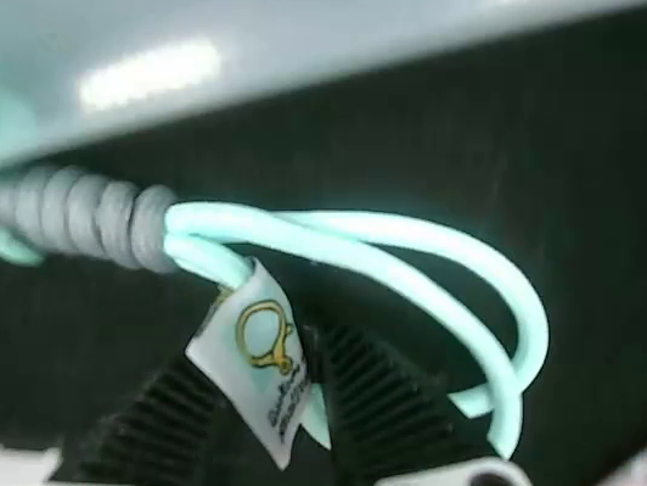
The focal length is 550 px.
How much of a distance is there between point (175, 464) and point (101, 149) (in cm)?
6.1

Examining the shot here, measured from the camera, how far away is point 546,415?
0.435ft

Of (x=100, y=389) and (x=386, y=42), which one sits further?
(x=100, y=389)

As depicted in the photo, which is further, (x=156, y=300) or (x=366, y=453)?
(x=156, y=300)

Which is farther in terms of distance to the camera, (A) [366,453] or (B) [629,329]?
(B) [629,329]

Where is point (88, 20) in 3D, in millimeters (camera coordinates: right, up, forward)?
(-41, 39, 98)

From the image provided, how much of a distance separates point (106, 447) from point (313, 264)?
0.171 ft

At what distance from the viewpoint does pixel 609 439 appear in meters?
0.134

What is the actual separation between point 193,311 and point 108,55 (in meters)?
0.055

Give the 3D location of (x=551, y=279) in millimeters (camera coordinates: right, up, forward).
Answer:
(48, -8, 115)

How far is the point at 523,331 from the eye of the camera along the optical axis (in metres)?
0.119

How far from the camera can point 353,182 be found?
4.22 inches

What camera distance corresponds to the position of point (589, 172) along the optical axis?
10.4cm

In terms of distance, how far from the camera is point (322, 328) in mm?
118

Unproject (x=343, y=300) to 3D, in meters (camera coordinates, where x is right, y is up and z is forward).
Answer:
(0.004, -0.013, 0.122)

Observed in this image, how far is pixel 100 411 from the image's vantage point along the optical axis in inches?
5.45

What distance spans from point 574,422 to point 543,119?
0.077 meters

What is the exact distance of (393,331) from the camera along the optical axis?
0.125 meters

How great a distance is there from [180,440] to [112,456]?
1.0 cm

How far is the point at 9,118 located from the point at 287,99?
0.053 meters

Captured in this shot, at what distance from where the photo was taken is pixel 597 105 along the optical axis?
9.9 centimetres
